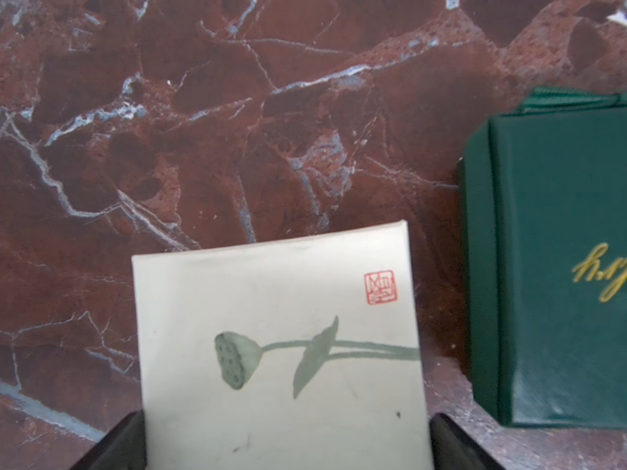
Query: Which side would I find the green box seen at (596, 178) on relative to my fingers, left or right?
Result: Right.
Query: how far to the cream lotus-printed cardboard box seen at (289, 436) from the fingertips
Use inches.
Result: 0.3 inches.
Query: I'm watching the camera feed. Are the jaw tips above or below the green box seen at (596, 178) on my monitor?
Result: Below.
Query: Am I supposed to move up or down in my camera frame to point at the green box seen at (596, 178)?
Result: Up.
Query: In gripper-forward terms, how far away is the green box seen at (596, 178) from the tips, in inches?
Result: 0.9 inches.
